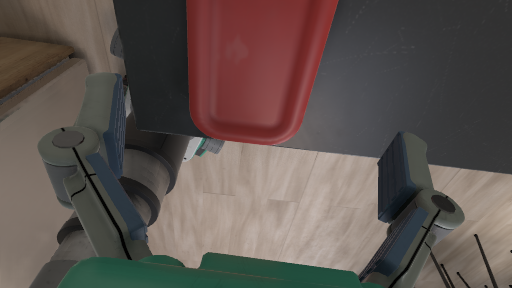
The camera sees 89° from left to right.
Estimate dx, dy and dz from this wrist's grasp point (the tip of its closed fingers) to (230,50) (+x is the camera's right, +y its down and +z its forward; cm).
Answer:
(-2.2, -5.9, 6.6)

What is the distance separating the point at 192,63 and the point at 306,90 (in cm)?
9.0

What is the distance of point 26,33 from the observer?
0.992 metres

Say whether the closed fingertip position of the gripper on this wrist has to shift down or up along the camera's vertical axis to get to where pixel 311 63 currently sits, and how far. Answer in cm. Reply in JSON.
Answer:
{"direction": "up", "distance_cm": 4.9}

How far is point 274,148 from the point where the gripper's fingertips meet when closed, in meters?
1.195

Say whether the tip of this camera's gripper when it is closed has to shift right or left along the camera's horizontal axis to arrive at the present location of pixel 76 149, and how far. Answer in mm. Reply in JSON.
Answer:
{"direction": "left", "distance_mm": 54}

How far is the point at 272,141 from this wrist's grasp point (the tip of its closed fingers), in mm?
115

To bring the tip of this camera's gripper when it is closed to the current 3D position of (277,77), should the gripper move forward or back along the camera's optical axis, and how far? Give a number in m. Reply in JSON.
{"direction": "forward", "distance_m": 0.079}

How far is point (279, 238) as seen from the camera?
1.824 metres

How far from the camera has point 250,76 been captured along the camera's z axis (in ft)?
0.674

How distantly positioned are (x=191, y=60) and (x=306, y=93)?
0.092m

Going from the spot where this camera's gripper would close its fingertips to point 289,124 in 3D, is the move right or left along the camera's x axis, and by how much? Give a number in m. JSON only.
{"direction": "right", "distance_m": 0.026}

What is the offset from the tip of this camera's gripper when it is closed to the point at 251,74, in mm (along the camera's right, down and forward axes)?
(-7, -44, 78)

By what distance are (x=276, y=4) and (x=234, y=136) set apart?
112 mm

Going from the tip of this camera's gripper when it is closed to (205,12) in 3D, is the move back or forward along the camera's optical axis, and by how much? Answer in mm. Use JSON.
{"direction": "forward", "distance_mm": 48}

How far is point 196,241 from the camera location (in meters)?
1.871

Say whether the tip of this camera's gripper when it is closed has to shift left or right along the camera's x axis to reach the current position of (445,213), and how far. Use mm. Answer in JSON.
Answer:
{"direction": "right", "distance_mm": 59}

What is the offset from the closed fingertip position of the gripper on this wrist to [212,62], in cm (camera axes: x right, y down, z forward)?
(-3.6, -5.2, 7.2)

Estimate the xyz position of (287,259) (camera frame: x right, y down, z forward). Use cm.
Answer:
(24.0, 87.9, 200.1)

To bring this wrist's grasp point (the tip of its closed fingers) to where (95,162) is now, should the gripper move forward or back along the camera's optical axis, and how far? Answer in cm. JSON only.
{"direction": "back", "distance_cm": 5.3}
